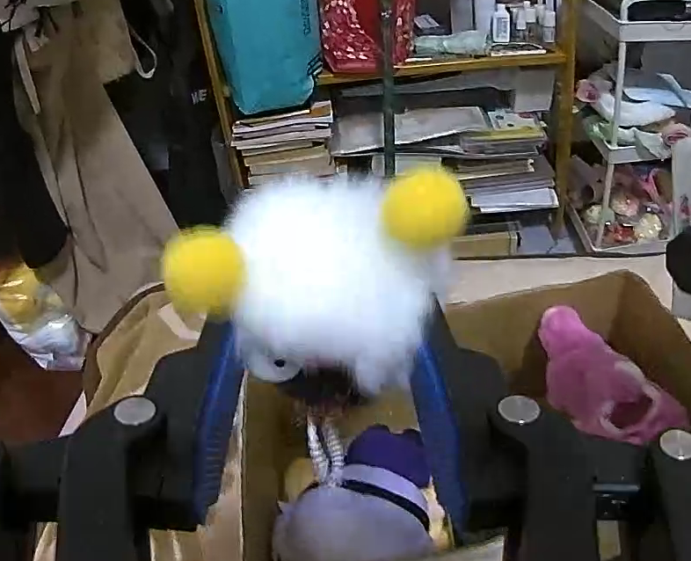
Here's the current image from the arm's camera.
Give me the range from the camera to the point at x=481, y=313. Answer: 31.8 cm
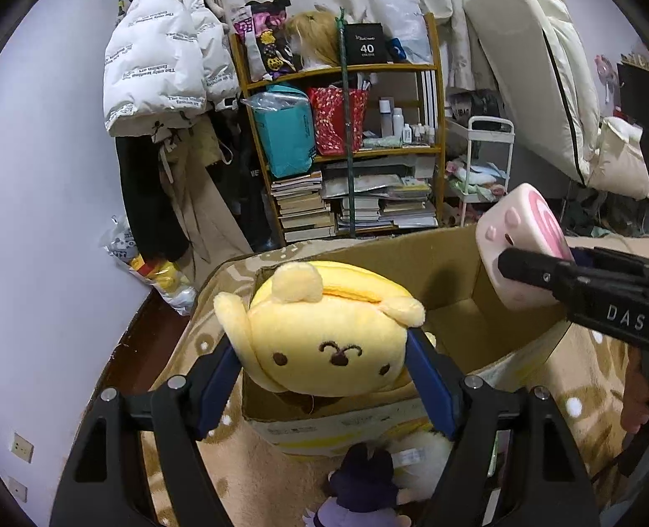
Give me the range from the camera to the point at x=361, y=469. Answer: 13.0 cm
